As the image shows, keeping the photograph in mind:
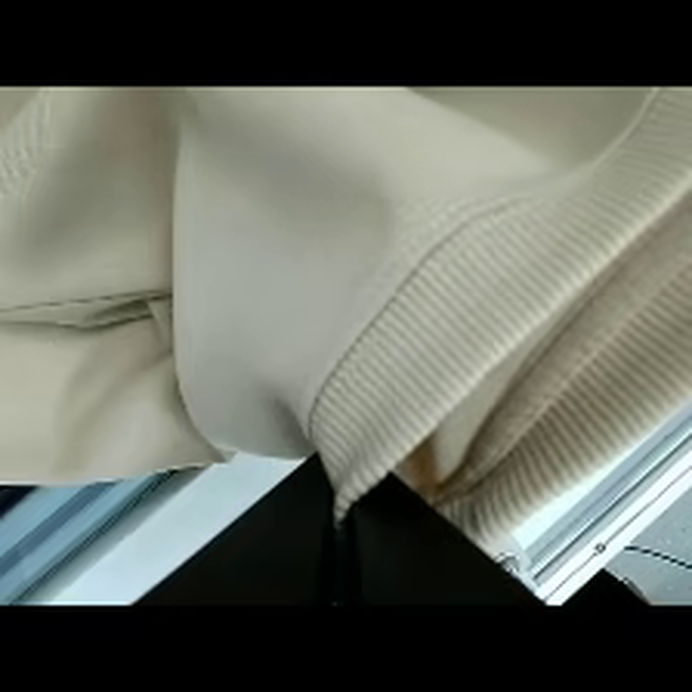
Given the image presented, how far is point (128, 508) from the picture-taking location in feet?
1.15

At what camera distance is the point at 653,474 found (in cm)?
46.2

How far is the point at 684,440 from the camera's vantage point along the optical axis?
1.519ft

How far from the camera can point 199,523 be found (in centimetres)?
36.3

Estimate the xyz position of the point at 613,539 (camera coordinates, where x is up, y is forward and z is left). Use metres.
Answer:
(-0.114, 0.465, -0.182)

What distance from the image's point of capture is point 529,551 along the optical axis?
454 mm

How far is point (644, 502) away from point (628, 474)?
22 mm

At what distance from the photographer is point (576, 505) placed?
0.46m

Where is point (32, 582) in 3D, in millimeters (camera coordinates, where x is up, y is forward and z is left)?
(-105, 347, 136)

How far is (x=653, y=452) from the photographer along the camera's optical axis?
1.515 feet

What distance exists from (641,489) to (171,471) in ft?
0.96

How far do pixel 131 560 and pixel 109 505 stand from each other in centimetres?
3.1

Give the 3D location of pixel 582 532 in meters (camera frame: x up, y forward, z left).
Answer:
(-0.108, 0.457, -0.160)

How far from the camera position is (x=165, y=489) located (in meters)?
0.35

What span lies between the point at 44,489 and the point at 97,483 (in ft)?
0.07

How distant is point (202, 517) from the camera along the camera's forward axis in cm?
36.3
